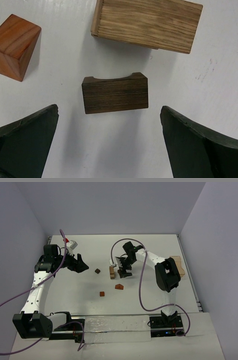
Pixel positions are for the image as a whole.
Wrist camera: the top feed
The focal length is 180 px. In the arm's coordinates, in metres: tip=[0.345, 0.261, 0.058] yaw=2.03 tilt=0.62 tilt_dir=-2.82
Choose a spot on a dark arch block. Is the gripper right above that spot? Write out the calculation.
Dark arch block: at (115, 92)
Going straight down, the gripper lands at: (107, 102)
Gap right in the picture: about 0.007 m
Gap up in the picture: about 0.009 m
Picture right, in the arm's axes = (cos(yaw), sin(yaw)) = (cos(2.03), sin(2.03)) = (-0.443, 0.896)
Picture up, in the arm's axes = (-sin(yaw), cos(yaw)) = (-0.896, -0.443)
Move = gap right * picture right + gap up * picture up = 0.007 * (-0.443, 0.896) + 0.009 * (-0.896, -0.443) = (-0.011, 0.002) m
Target = tip + move = (0.345, 0.261) + (-0.011, 0.002) = (0.334, 0.263) m
Distance to move = sqrt((-0.011)^2 + 0.002^2) = 0.011 m
Lined up (within 0.02 m)? 0.011 < 0.02, so yes
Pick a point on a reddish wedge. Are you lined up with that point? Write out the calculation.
Reddish wedge: at (12, 46)
Going straight down, the gripper lands at: (107, 102)
Gap right in the picture: about -0.080 m
Gap up in the picture: about 0.051 m
Picture right, in the arm's axes = (cos(yaw), sin(yaw)) = (cos(2.03), sin(2.03)) = (-0.443, 0.896)
Picture up, in the arm's axes = (-sin(yaw), cos(yaw)) = (-0.896, -0.443)
Move = gap right * picture right + gap up * picture up = -0.080 * (-0.443, 0.896) + 0.051 * (-0.896, -0.443) = (-0.010, -0.094) m
Target = tip + move = (0.345, 0.261) + (-0.010, -0.094) = (0.335, 0.167) m
Distance to move = sqrt((-0.010)^2 + (-0.094)^2) = 0.095 m
Lined up (within 0.02 m)? 0.095 >= 0.02, so no
